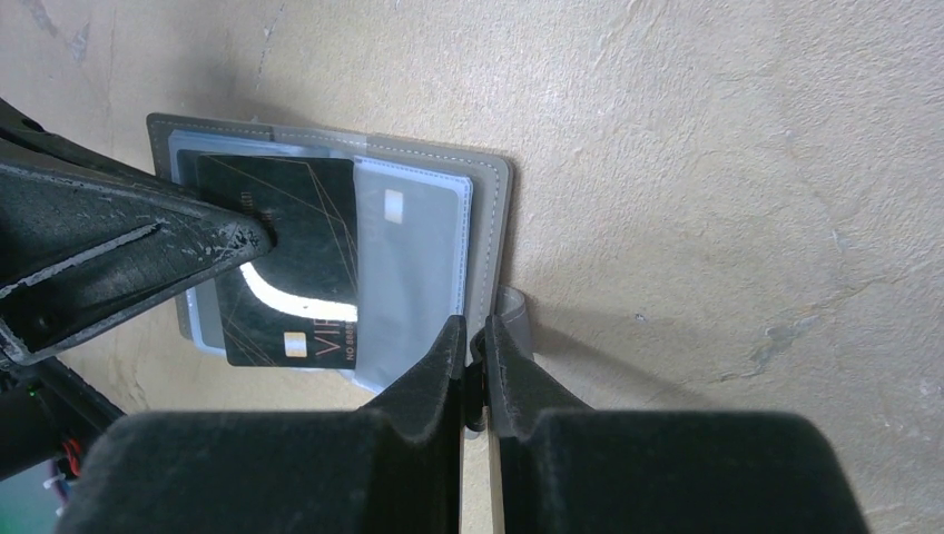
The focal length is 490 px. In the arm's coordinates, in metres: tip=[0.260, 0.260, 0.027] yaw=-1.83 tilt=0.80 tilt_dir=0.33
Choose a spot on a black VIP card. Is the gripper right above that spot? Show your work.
Black VIP card: at (286, 295)
Spot straight below the gripper: (499, 310)
Error right in the image ~ -0.088 m
Error up in the image ~ -0.004 m
Image right, in the arm's axes = (cos(yaw), sin(yaw)) = (cos(-1.83), sin(-1.83)) = (-0.256, -0.967)
Image up, in the arm's axes = (-sin(yaw), cos(yaw)) = (0.967, -0.256)
Move = error right * image right + error up * image up = -0.088 * (-0.256, -0.967) + (-0.004) * (0.967, -0.256) = (0.019, 0.086) m
Goal = tip + move = (0.260, 0.260) + (0.019, 0.086) = (0.279, 0.346) m
Length of the move = sqrt(0.019**2 + 0.086**2) = 0.088 m
Lined up (within 0.02 m)? 0.088 >= 0.02, so no
